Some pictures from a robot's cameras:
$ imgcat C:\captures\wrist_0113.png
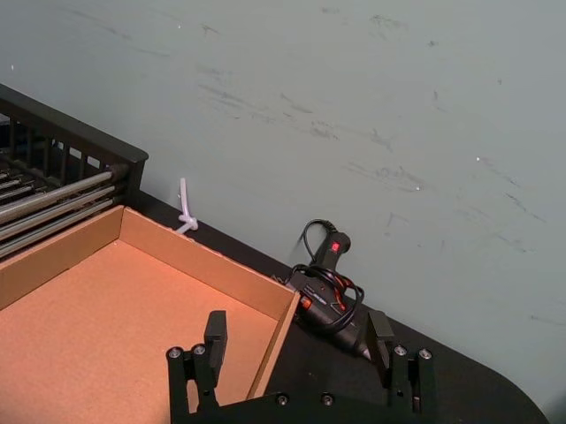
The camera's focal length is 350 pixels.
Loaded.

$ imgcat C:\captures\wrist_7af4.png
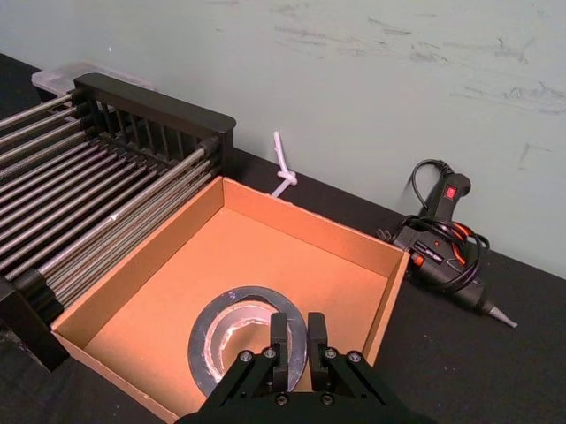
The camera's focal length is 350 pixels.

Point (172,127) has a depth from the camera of 0.358 meters.
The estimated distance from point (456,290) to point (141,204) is 0.273 meters.
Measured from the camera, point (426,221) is 0.322 meters away.
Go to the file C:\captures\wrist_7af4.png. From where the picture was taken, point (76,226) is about 0.334 meters away.
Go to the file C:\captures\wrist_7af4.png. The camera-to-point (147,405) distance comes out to 0.225 meters.
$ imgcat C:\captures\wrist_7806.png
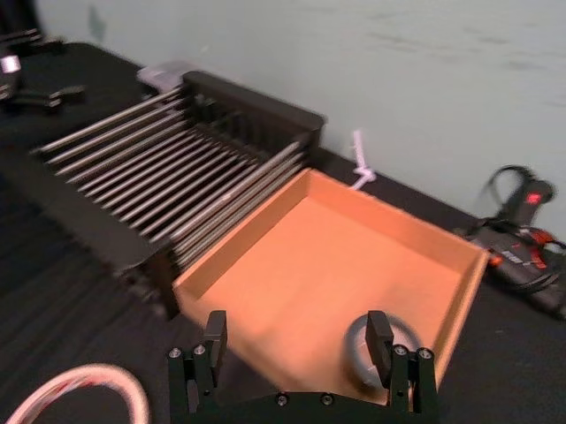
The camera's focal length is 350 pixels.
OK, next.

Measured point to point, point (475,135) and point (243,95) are 0.260 meters apart.
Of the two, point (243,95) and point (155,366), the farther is point (243,95).
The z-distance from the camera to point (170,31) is 0.581 meters.
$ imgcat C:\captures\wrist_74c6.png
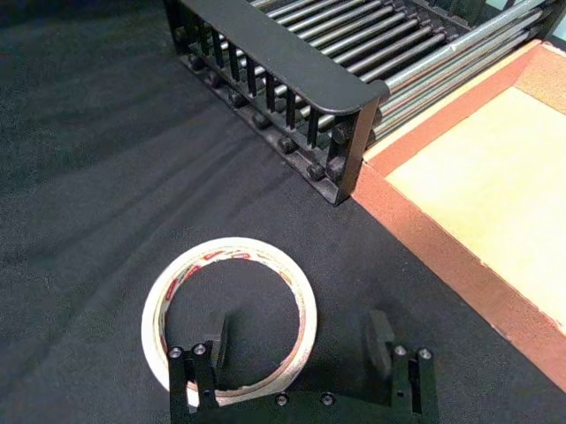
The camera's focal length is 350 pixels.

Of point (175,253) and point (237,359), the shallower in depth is point (237,359).
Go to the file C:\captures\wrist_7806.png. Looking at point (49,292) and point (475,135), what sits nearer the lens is point (49,292).
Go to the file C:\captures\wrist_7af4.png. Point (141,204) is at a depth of 0.279 meters.
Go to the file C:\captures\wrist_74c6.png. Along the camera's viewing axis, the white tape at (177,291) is 0.198 meters out.
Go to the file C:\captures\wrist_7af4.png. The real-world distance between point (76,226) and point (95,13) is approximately 0.314 meters.
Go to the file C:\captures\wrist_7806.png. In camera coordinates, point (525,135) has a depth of 0.339 meters.
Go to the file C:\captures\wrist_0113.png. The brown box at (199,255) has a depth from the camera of 0.343 meters.
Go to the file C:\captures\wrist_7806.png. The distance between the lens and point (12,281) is 0.324 meters.
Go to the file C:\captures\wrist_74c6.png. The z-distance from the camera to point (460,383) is 0.173 meters.
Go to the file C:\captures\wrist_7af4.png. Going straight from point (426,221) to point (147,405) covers 0.270 meters.
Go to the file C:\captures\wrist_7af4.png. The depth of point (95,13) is 0.462 meters.
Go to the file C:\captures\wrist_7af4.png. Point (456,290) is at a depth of 0.298 meters.
